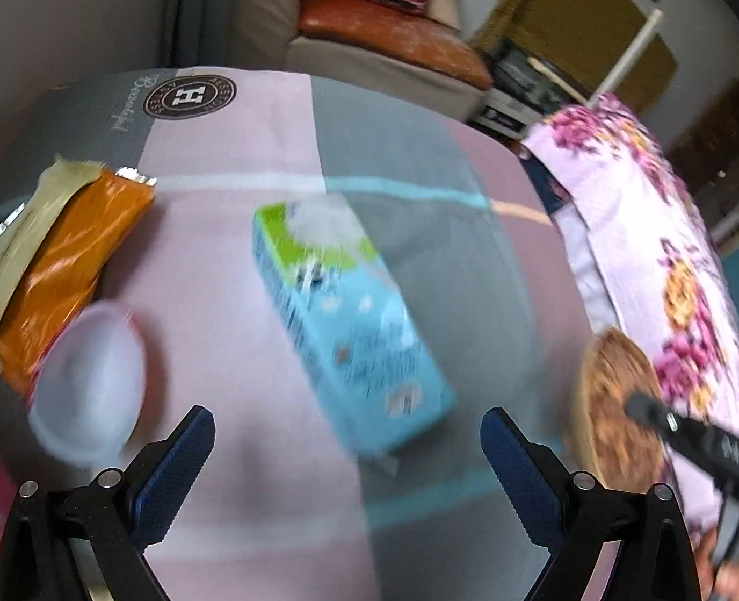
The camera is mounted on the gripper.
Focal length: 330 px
(1) What's the range from the camera to the white plastic cup at (x=90, y=385)?
Solution: 0.11 metres.
(2) What's the camera depth reading for the sofa cushion at (x=386, y=44)?
Solution: 0.73 metres.
(3) please estimate depth for pixel (x=479, y=457)
Solution: 0.17 metres.
(4) How far do you reckon the white plastic cup at (x=90, y=385) is from the blue milk carton at (x=350, y=324)?
Solution: 0.13 metres.
